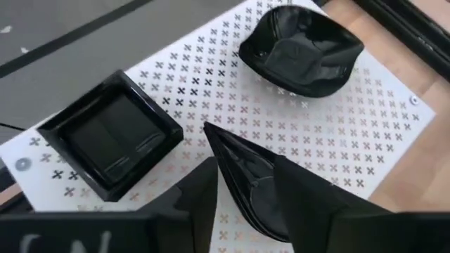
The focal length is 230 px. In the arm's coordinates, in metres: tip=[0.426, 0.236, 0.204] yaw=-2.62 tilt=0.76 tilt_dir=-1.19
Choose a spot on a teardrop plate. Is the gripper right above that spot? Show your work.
Teardrop plate: pixel (250, 183)
Going straight down, the gripper lands at: (235, 182)
Error right in the picture: about 0.009 m
Error up in the picture: about -0.001 m
Picture right, in the arm's axes = (cos(yaw), sin(yaw)) = (cos(-2.62), sin(-2.62)) = (-0.867, -0.498)
Picture up, in the arm's axes = (-sin(yaw), cos(yaw)) = (0.498, -0.867)
Move = error right * picture right + error up * picture up = 0.009 * (-0.867, -0.498) + (-0.001) * (0.498, -0.867) = (-0.008, -0.004) m
Goal = tip + move = (0.426, 0.236) + (-0.008, -0.004) = (0.418, 0.232) m
Distance to move = sqrt((-0.008)^2 + (-0.004)^2) = 0.009 m
Lined up (within 0.02 m)? 0.009 < 0.02, so yes
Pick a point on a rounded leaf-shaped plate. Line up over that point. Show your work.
Rounded leaf-shaped plate: pixel (302, 46)
Going straight down, the gripper lands at: (235, 182)
Error right in the picture: about 0.061 m
Error up in the picture: about 0.118 m
Picture right, in the arm's axes = (cos(yaw), sin(yaw)) = (cos(-2.62), sin(-2.62)) = (-0.867, -0.498)
Picture up, in the arm's axes = (-sin(yaw), cos(yaw)) = (0.498, -0.867)
Move = error right * picture right + error up * picture up = 0.061 * (-0.867, -0.498) + 0.118 * (0.498, -0.867) = (0.006, -0.133) m
Goal = tip + move = (0.426, 0.236) + (0.006, -0.133) = (0.432, 0.103) m
Distance to move = sqrt(0.006^2 + (-0.133)^2) = 0.133 m
Already lined up (within 0.02 m)? 0.133 >= 0.02, so no
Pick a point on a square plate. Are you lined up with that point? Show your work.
Square plate: pixel (112, 137)
Going straight down, the gripper lands at: (235, 182)
Error right in the picture: about -0.082 m
Error up in the picture: about 0.028 m
Picture right, in the arm's axes = (cos(yaw), sin(yaw)) = (cos(-2.62), sin(-2.62)) = (-0.867, -0.498)
Picture up, in the arm's axes = (-sin(yaw), cos(yaw)) = (0.498, -0.867)
Move = error right * picture right + error up * picture up = -0.082 * (-0.867, -0.498) + 0.028 * (0.498, -0.867) = (0.085, 0.017) m
Goal = tip + move = (0.426, 0.236) + (0.085, 0.017) = (0.511, 0.253) m
Distance to move = sqrt(0.085^2 + 0.017^2) = 0.087 m
Lined up (within 0.02 m)? 0.087 >= 0.02, so no
